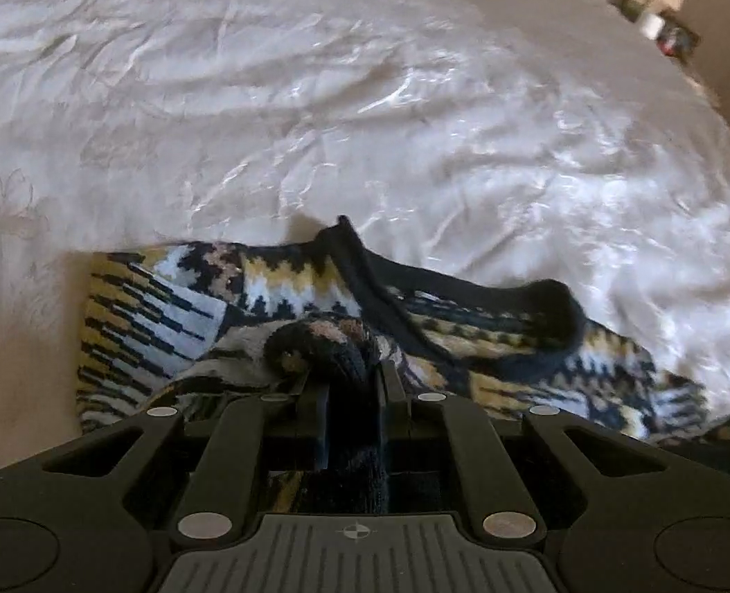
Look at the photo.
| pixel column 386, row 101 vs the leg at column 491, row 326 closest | can't see any leg |
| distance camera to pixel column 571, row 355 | 336 mm |
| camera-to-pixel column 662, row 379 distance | 362 mm |
